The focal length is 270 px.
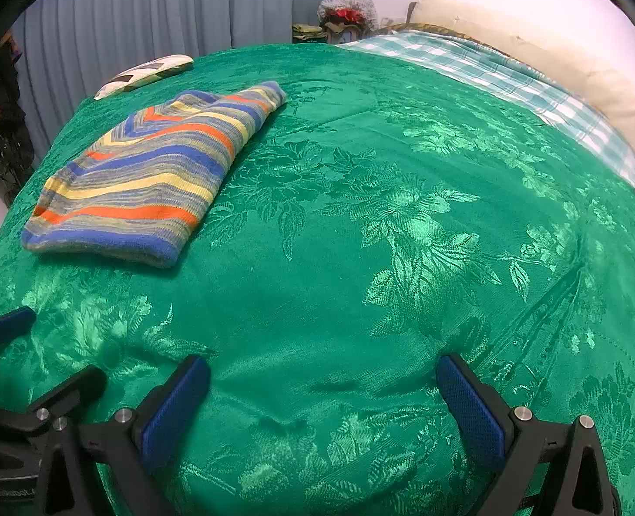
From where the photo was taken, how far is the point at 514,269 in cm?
12.1

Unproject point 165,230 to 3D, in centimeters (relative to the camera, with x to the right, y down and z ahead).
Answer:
(-7.7, -1.5, 11.9)

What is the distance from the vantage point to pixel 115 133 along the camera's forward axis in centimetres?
21.3

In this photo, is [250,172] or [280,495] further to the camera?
[250,172]

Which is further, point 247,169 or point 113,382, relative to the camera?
point 247,169

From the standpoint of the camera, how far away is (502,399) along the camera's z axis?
2.46 inches

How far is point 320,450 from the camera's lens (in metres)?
0.074

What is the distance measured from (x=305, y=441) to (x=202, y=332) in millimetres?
59

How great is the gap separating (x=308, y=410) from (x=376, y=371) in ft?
0.096

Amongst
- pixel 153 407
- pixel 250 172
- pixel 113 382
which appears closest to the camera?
pixel 153 407

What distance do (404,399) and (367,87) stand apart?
0.407 metres

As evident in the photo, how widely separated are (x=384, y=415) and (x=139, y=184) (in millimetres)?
178

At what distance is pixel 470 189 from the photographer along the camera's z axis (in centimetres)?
16.7

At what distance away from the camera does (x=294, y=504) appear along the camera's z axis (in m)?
0.060

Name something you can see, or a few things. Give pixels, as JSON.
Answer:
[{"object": "checked green sheet", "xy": [492, 76]}, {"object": "cream pillow", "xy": [557, 67]}]

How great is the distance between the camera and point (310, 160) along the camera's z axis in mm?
182

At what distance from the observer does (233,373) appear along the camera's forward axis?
0.298ft

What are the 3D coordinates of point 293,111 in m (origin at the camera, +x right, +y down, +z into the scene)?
(-0.025, -0.155, 0.253)
